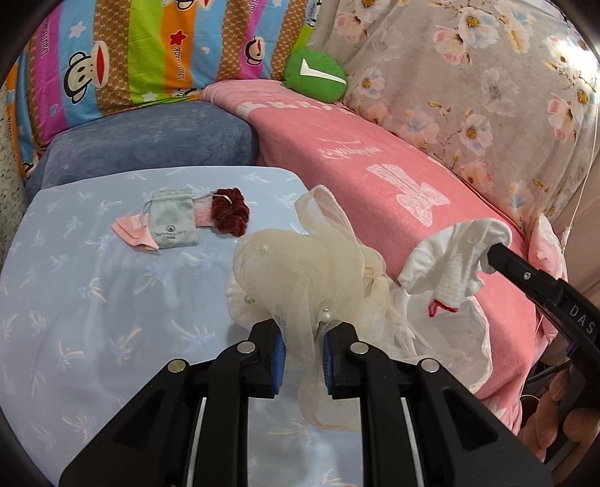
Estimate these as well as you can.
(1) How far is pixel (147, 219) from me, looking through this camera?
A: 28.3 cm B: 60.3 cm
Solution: A
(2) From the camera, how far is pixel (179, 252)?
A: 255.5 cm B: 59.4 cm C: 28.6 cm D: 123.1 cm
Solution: C
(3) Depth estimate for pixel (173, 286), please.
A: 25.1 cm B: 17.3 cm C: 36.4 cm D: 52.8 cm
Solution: A
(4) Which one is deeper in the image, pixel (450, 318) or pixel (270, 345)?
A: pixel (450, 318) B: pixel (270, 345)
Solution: A
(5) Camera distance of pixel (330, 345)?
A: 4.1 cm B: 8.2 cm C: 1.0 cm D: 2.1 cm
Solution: B
